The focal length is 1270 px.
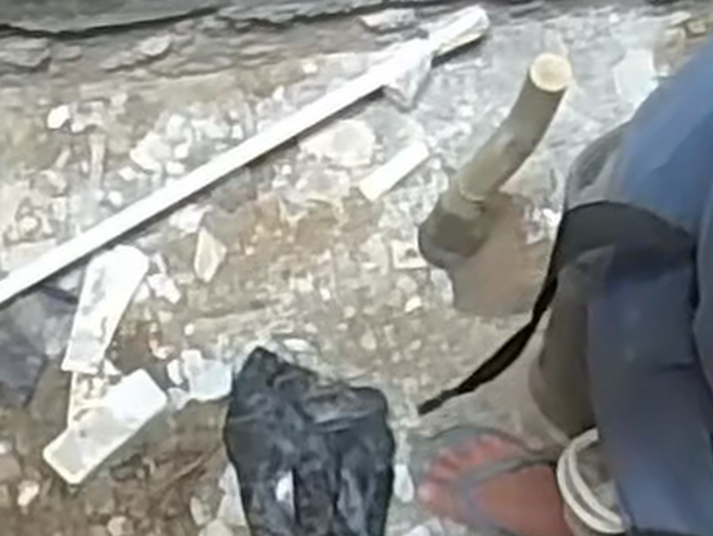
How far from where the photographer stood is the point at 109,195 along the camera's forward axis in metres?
1.56

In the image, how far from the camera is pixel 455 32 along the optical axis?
153.0cm

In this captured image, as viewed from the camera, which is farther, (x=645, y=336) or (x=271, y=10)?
(x=271, y=10)

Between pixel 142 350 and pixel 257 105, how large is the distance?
0.35 meters

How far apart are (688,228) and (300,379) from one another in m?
0.97

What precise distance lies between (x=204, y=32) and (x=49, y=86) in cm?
24.0

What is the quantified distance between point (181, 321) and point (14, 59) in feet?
1.23

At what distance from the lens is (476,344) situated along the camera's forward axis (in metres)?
1.49

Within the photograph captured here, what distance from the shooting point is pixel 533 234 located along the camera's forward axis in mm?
1508

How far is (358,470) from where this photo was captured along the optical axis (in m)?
1.38

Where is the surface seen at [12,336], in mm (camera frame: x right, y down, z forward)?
(-400, 80, 1475)

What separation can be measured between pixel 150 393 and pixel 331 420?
0.21 metres

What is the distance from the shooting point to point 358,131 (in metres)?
1.56

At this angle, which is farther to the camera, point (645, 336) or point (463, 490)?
point (463, 490)

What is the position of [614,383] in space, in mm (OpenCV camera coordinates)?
(109, 48, 550)

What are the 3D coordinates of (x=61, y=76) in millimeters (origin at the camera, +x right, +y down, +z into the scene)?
(-374, -242, 1580)

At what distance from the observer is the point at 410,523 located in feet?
4.68

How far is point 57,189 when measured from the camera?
155.9 cm

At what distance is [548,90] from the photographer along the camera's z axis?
3.332 feet

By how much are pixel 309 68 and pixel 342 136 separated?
0.10 m
